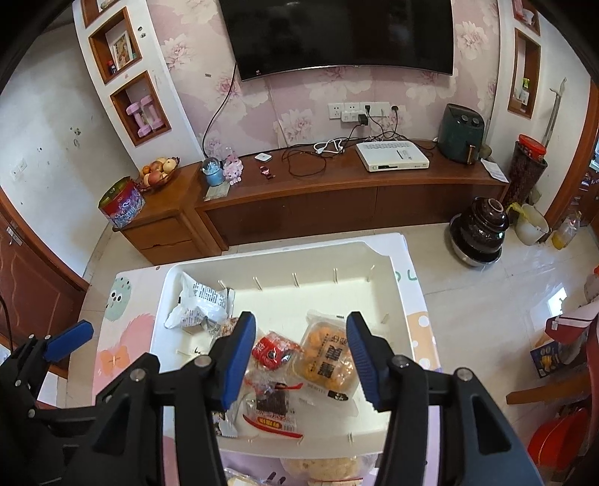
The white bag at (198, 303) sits 279 mm from the camera.
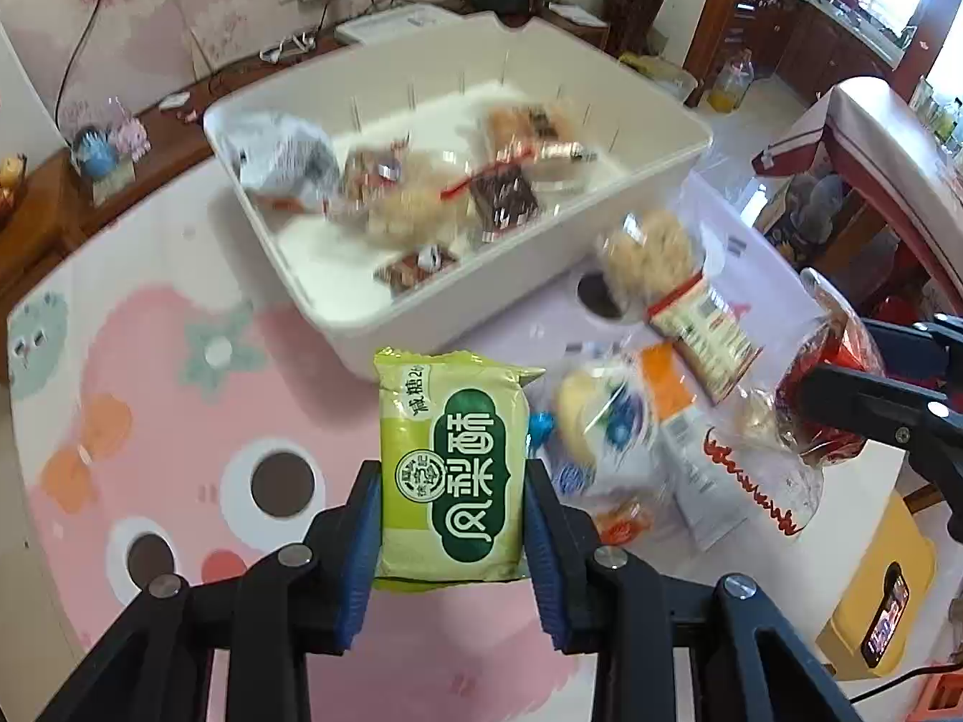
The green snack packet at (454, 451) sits 109 mm from the camera.
